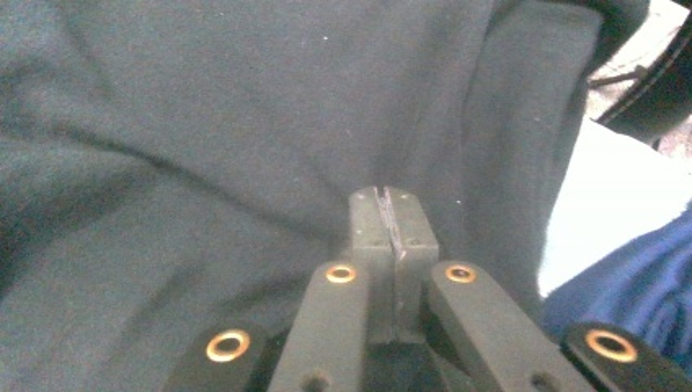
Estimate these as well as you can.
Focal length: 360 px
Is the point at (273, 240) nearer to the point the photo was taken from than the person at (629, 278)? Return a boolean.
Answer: true
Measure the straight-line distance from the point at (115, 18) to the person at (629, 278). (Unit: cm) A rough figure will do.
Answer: approximately 27 cm
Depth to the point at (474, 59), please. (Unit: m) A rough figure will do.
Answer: approximately 0.17 m
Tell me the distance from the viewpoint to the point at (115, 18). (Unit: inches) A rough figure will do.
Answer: approximately 6 in
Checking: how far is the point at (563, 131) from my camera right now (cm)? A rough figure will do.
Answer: approximately 17 cm
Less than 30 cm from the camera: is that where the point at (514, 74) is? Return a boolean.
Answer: true
